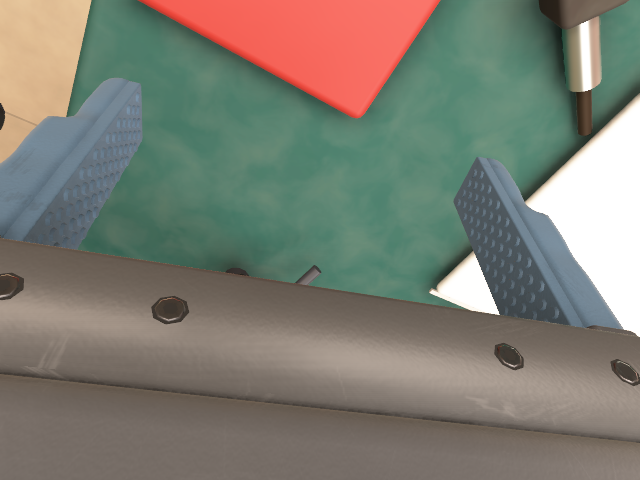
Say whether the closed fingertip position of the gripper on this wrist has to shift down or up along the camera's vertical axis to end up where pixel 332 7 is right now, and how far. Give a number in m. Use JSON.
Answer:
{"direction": "up", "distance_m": 0.137}

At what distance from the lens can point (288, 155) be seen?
42.7cm

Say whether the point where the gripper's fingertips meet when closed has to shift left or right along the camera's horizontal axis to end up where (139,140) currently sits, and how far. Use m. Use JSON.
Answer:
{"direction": "left", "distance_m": 0.056}

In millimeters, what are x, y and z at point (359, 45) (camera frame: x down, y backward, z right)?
(-148, -337, 30)

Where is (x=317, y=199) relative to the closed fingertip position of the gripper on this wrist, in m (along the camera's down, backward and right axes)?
(-0.011, -0.312, 0.000)

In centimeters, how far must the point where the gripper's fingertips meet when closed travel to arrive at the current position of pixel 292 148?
28.0

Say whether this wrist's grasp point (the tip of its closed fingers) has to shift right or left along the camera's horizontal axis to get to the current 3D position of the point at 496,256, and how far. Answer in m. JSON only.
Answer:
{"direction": "right", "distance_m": 0.054}

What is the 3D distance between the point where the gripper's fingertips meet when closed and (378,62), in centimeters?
22.8

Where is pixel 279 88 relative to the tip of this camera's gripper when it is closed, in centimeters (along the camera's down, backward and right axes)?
(-10.1, -23.5, -3.3)

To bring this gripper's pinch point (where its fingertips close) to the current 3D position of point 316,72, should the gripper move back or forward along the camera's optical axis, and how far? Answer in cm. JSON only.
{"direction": "forward", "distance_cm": 20.0}

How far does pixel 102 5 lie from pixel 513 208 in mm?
352

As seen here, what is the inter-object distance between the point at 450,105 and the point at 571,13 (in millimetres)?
114

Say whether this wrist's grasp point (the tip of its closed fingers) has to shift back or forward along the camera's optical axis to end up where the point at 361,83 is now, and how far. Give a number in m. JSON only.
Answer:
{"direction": "forward", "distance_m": 0.206}

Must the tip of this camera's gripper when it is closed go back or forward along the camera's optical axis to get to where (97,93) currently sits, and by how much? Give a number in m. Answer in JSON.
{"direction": "back", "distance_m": 0.027}

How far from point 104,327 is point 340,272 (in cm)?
48.0

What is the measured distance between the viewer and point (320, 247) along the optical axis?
505mm

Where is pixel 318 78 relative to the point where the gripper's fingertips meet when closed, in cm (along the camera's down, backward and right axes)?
(-9.8, -20.3, 0.1)

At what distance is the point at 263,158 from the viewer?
1.406 ft

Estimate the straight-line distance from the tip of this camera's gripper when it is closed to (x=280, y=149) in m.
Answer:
0.281

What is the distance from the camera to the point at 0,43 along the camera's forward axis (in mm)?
1060
